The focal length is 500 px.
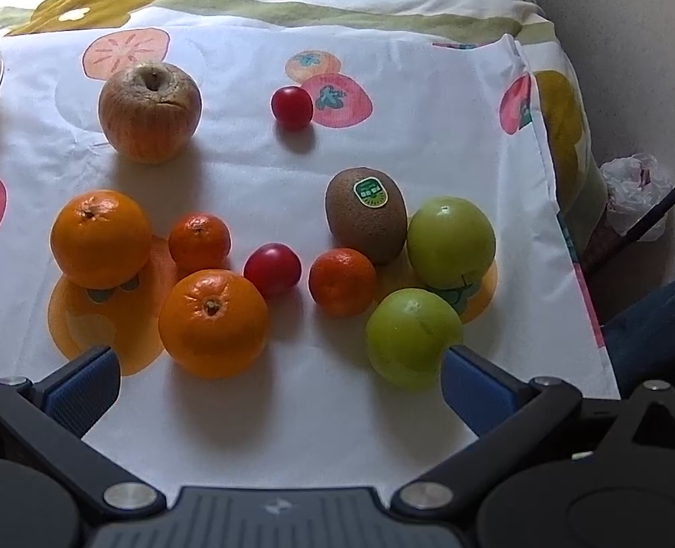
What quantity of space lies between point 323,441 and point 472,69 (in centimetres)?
34.2

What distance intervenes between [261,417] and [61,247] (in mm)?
148

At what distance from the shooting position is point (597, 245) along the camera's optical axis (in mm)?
785

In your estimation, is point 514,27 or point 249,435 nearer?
point 249,435

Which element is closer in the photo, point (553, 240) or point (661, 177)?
point (553, 240)

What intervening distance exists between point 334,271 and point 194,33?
0.934ft

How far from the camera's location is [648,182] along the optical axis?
736 millimetres

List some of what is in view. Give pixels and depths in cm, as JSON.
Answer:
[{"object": "white fruit-printed cloth", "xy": [13, 356], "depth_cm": 25.7}, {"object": "wrinkled apple", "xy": [150, 112], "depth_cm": 28.6}, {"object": "cherry tomato", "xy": [273, 270], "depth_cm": 28.2}, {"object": "stickered kiwi", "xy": [366, 215], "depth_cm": 29.3}]

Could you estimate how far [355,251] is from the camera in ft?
0.93

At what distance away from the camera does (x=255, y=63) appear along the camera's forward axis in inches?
15.56

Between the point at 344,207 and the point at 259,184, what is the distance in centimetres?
7.3

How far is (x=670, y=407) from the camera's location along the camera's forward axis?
0.253 ft

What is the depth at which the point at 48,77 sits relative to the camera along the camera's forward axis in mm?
365

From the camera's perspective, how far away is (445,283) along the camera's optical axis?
0.962ft

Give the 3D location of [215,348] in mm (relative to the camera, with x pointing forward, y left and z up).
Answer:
(243, 60, -37)

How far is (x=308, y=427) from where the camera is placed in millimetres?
265

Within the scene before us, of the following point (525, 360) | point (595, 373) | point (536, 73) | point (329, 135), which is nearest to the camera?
point (595, 373)

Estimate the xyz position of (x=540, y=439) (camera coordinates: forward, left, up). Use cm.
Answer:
(7.5, -3.4, -2.7)
